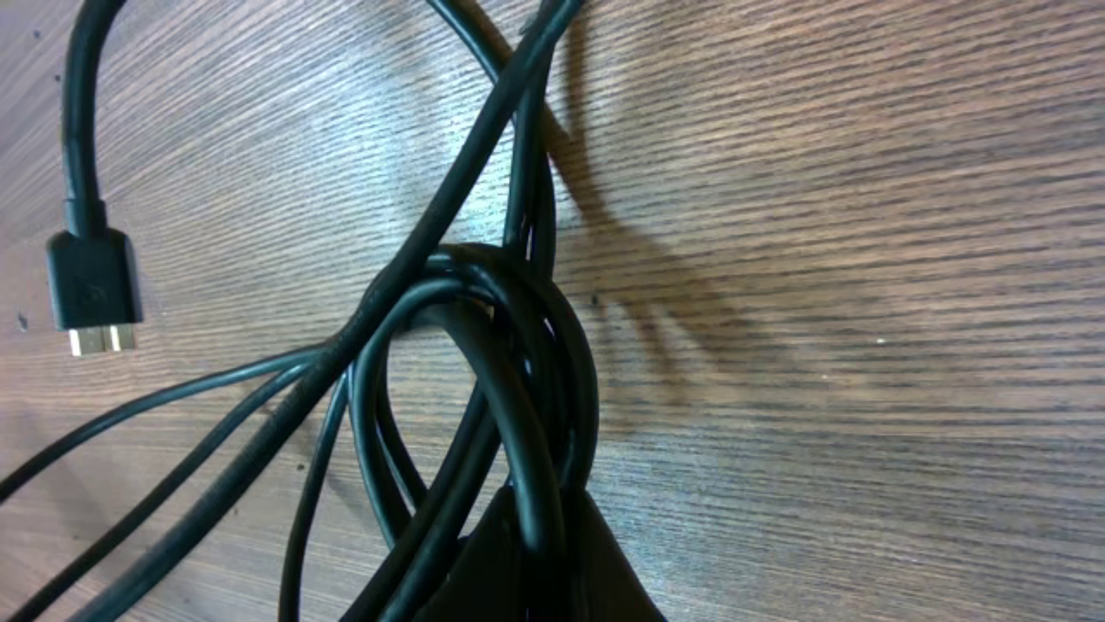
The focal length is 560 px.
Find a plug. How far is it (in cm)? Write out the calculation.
Pixel: (94, 291)
Edge pixels: (87, 236), (102, 350)
Size in the image = √((102 - 87)² + (350 - 236)²) = 115 px
Physical size ≈ 3.2 cm
Distance from the camera = focal length · physical size / size in the image = 560 · 3.2 / 115 = 15.6 cm
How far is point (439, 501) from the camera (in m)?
0.093
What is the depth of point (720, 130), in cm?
11.6
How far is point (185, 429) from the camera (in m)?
0.260
